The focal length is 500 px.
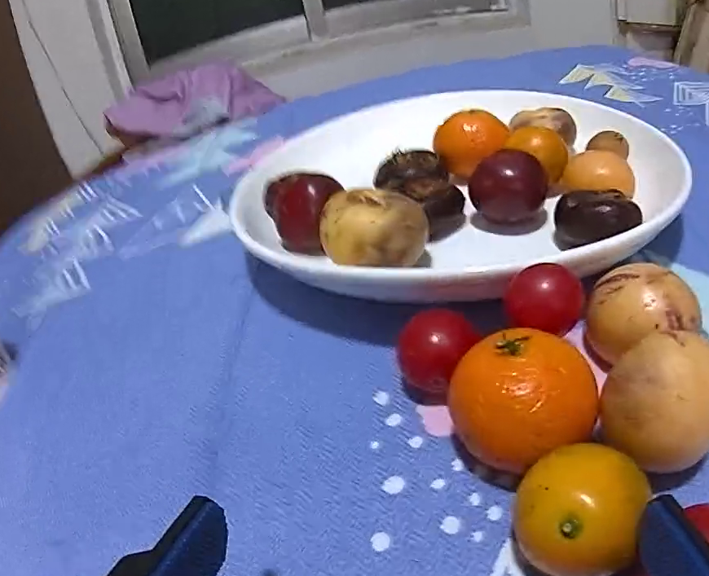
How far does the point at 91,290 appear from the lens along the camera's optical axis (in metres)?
0.327

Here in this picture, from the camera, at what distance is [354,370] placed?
0.197 m

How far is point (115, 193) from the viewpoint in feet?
1.596

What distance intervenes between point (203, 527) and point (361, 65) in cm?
137.7

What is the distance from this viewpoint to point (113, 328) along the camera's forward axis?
27.3 centimetres

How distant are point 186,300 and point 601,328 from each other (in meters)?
0.216

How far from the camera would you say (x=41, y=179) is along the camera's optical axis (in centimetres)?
113.4

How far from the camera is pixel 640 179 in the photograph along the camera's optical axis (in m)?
0.252

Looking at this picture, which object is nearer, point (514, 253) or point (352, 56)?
point (514, 253)

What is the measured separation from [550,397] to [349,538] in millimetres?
74

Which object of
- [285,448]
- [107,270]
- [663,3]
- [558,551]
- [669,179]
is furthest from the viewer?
[663,3]

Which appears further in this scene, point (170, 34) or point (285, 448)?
point (170, 34)

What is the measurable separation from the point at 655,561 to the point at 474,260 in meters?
0.161

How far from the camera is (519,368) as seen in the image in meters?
0.131

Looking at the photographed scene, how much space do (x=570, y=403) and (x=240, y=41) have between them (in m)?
1.483

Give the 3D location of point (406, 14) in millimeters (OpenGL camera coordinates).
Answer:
(120, 810, -1315)

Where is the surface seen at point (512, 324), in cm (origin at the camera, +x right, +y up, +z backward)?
(5.1, -1.1, -15.8)

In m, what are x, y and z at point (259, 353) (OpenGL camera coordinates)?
(-0.043, -0.028, -0.220)

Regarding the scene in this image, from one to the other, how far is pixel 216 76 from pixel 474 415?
41.92 inches

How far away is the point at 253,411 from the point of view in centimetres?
19.2

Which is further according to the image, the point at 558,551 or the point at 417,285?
the point at 417,285

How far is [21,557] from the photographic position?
0.154 m

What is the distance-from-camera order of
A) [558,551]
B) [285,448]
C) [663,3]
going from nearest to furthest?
1. [558,551]
2. [285,448]
3. [663,3]
